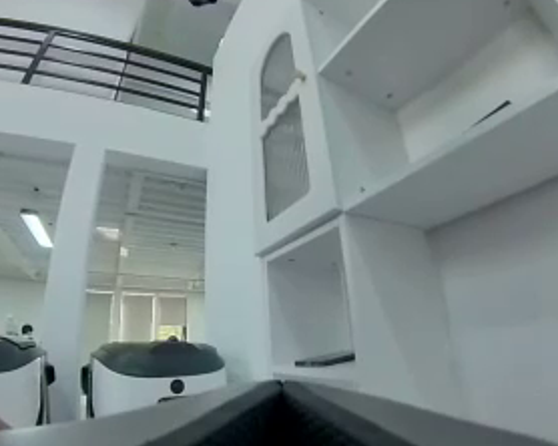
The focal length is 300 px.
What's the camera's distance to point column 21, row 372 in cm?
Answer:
The depth is 67 cm.
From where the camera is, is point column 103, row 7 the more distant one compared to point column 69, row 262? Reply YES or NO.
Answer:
YES
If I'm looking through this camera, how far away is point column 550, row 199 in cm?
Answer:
Around 34 cm.
